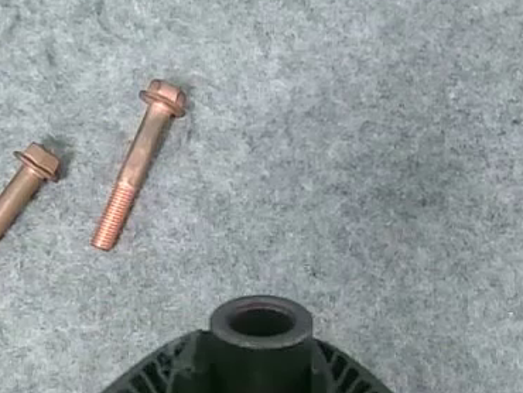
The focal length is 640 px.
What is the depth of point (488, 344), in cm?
27.1
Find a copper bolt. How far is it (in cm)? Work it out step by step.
Location: (166, 101)
Edges: (92, 243), (171, 85)
Span in the image = sqrt((171 - 92)^2 + (243 - 85)^2) = 177 px
Real span: about 7.4 cm
Distance from the camera = focal length * real span / span in the image = 640 * 7.4 / 177 = 26.8 cm
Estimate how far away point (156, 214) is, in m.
0.275
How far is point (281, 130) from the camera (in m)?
0.282
